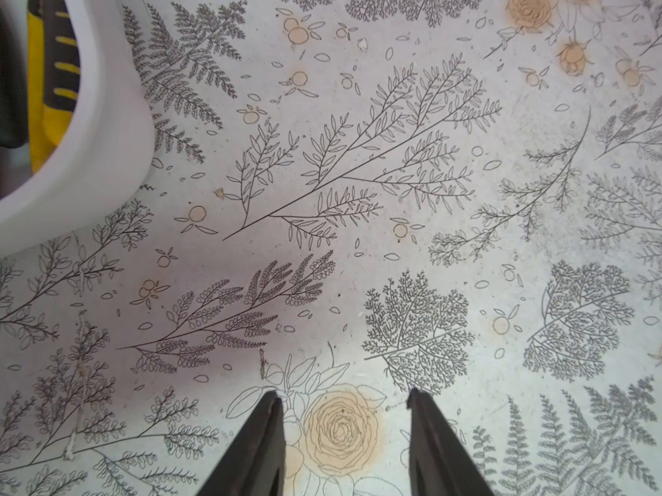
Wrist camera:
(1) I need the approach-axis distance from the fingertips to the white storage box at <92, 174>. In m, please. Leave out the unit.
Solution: 0.051
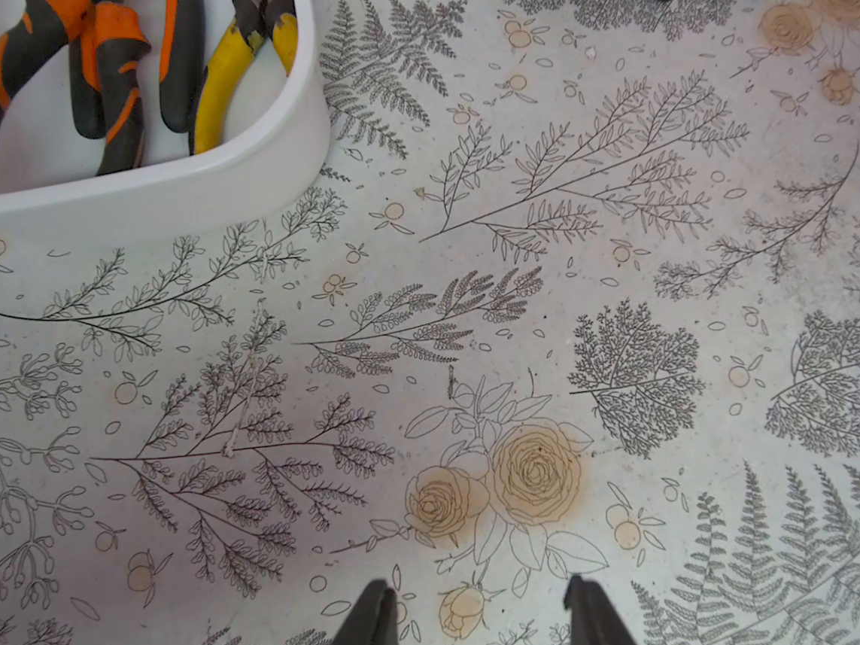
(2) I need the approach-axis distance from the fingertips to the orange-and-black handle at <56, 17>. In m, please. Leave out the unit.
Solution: 0.173
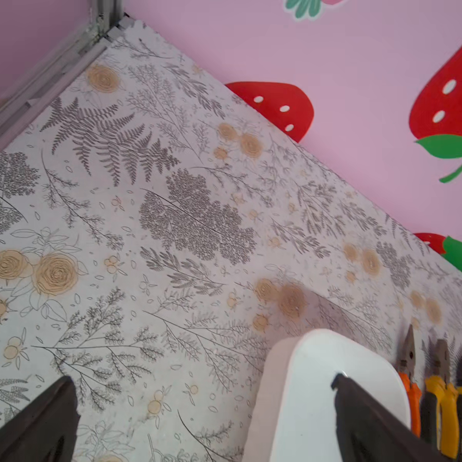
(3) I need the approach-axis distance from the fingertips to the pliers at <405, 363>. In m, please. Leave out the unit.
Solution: 0.183
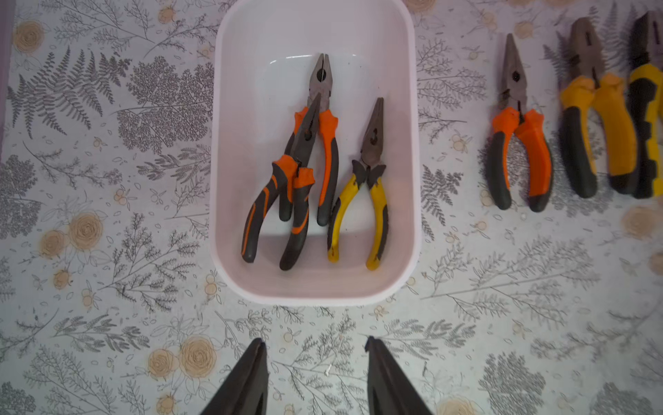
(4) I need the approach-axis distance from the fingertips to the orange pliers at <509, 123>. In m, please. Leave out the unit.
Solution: 0.170
